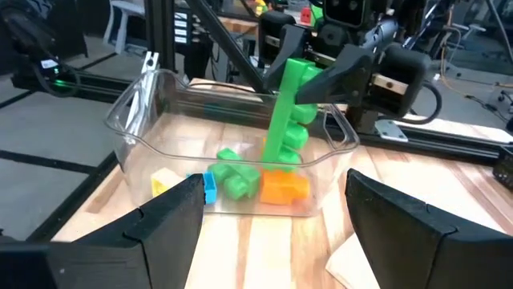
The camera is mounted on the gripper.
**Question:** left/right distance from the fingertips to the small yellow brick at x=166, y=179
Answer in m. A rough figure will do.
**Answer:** left: 0.10

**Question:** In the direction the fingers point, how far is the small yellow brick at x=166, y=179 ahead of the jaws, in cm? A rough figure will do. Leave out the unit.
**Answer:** 14

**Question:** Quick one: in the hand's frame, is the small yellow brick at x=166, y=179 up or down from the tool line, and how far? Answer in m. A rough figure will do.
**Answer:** down: 0.07

